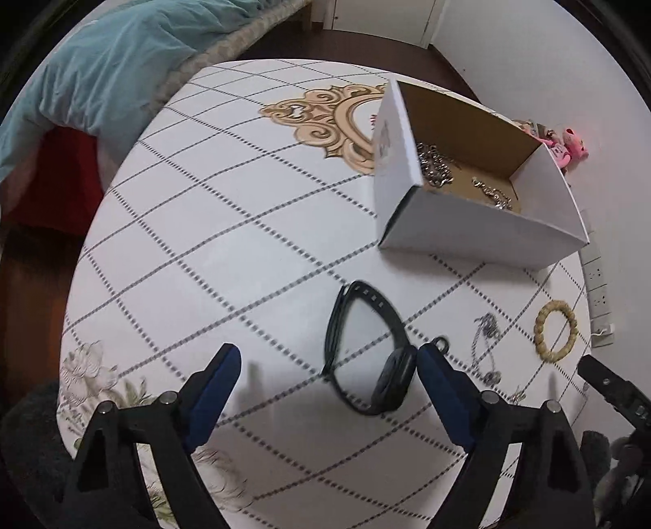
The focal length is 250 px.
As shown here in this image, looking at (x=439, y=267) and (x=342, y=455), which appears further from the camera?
(x=439, y=267)

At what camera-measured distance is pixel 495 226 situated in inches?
4.92

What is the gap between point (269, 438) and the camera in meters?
0.125

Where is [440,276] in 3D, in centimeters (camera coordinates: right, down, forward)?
(8.2, 0.0, 17.0)

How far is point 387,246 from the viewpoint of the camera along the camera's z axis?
168mm

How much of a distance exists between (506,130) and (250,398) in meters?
0.304

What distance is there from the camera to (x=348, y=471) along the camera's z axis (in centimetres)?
12.1

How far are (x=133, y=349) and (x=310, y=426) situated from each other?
0.130m

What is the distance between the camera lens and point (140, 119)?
0.190 metres

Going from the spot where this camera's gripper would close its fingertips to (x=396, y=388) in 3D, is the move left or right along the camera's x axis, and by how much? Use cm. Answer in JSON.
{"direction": "right", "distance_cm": 3.5}

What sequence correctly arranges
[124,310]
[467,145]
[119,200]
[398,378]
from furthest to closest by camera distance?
[467,145] > [119,200] > [124,310] > [398,378]

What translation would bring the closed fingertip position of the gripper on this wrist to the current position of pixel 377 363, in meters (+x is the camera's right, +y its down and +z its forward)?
(0.031, 0.019, 0.016)

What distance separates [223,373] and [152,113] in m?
0.341

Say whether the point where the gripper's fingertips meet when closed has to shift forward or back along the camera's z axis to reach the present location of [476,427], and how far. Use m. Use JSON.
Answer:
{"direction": "back", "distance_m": 0.072}

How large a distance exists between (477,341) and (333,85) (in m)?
0.313

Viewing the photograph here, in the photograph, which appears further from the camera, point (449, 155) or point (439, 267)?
point (449, 155)

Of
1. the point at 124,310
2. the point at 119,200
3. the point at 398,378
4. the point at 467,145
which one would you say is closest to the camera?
the point at 398,378

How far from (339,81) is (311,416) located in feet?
1.154

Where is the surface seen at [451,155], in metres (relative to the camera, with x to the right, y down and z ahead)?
(0.124, -0.122, 0.208)

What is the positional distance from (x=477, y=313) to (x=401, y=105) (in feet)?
0.515

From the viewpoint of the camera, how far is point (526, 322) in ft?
0.544

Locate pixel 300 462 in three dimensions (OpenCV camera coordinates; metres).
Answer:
(-0.017, 0.113, 0.121)

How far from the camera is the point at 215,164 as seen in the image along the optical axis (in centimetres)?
18.3

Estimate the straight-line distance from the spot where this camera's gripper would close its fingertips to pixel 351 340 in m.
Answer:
0.024

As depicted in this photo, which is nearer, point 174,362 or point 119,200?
point 174,362

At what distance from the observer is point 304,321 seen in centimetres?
15.0

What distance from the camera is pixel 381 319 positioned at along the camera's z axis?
15.5 cm
